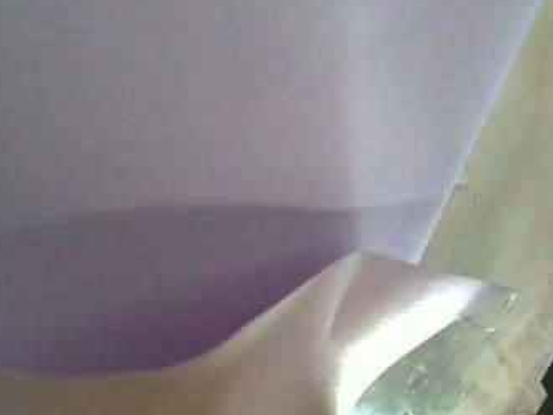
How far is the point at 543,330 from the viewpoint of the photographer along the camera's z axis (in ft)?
0.77

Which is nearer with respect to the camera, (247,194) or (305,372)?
(247,194)

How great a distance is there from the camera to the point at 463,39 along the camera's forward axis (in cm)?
9.4

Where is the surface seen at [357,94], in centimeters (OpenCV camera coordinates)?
(0.9, -1.3, 7.9)

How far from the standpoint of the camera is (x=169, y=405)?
7.6 cm

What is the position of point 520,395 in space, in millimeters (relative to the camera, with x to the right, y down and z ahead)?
(94, 73, 258)

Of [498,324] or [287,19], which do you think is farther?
[498,324]

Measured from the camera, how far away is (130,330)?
0.215ft

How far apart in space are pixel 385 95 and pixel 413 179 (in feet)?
0.07

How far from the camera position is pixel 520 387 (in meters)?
0.25

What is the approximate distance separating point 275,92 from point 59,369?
3.4 centimetres

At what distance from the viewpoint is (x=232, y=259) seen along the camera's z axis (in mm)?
74

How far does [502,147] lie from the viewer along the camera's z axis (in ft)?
0.41

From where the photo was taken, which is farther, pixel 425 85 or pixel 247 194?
pixel 425 85

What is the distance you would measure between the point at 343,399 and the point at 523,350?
0.13 m

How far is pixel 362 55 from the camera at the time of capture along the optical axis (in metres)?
0.08
